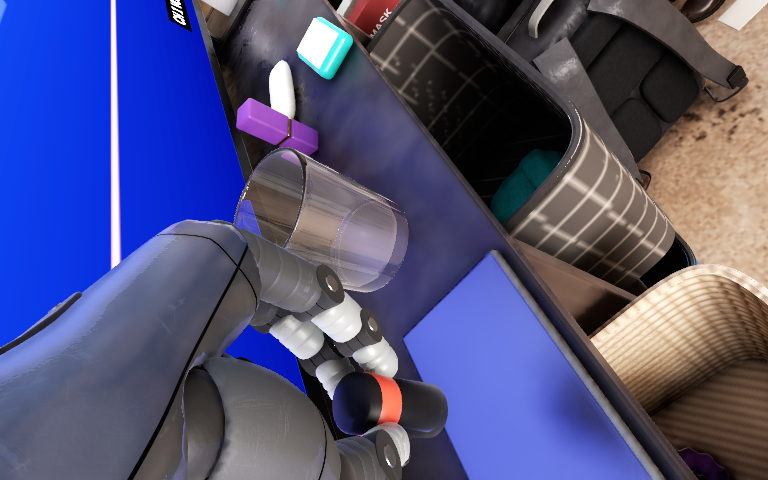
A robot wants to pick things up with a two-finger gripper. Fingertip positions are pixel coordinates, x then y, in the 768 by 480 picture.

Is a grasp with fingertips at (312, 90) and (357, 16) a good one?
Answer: Yes

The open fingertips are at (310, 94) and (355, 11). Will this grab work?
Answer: Yes

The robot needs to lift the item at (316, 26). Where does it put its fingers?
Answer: [[311, 81], [345, 19]]

